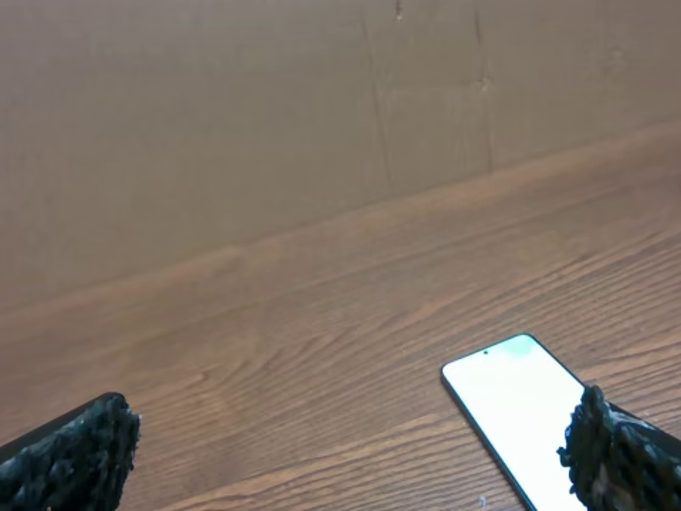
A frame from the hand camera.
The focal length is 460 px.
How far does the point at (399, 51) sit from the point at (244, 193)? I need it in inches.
10.4 inches.
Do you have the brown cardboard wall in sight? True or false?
True.
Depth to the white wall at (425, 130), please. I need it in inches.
I can't find the white wall in this picture.
